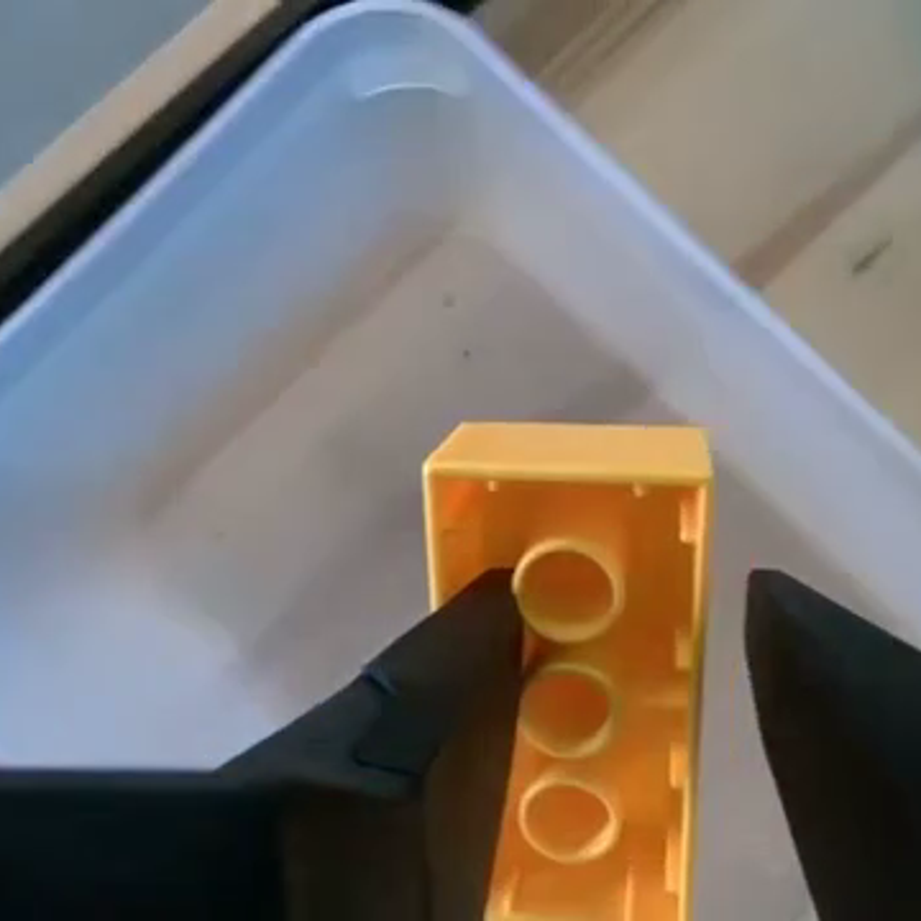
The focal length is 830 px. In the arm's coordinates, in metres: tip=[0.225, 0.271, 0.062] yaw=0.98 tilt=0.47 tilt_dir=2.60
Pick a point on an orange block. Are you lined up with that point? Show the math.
Orange block: pixel (569, 502)
Where the gripper would land: (646, 612)
Gap right in the image ≈ -0.009 m
Gap up in the image ≈ 0.014 m
Image right, in the arm's axes = (cos(yaw), sin(yaw)) = (cos(0.98), sin(0.98)) = (0.557, 0.830)
Image up, in the arm's axes = (-sin(yaw), cos(yaw)) = (-0.830, 0.557)
Move = gap right · image right + gap up · image up = -0.009 · (0.557, 0.830) + 0.014 · (-0.830, 0.557) = (-0.017, 0.000) m
Goal = tip + move = (0.225, 0.271) + (-0.017, 0.000) = (0.208, 0.271) m
Distance to move = √((-0.017)² + 0.000²) = 0.017 m
Lined up (within 0.02 m)? 0.017 < 0.02, so yes
